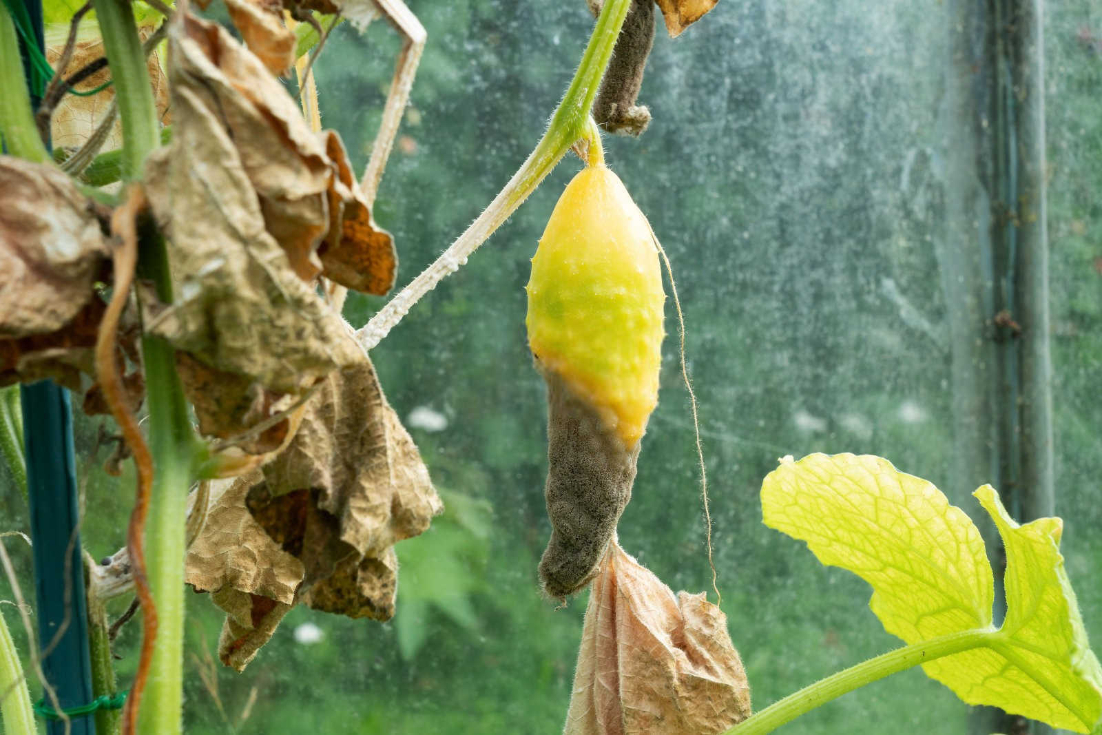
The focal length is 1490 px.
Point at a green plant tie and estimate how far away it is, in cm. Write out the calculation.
Position in the image: (80, 709)
Opposite edges: (36, 713), (126, 700)
Span in the image = √((126 − 36)² + (713 − 700)²) = 91 px
True span ≈ 1.9 cm
Depth = focal length × true span / span in the image = 1490 × 1.9 / 91 = 31.1 cm
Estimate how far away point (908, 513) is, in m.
0.375
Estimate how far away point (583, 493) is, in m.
0.323
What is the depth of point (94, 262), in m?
0.239
